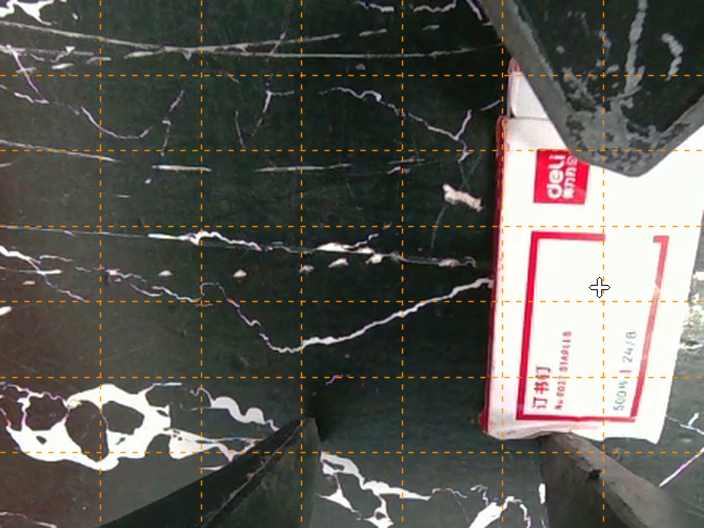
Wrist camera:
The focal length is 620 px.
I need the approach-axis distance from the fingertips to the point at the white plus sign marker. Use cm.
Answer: 0.8 cm
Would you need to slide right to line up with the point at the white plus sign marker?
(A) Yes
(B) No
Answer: A
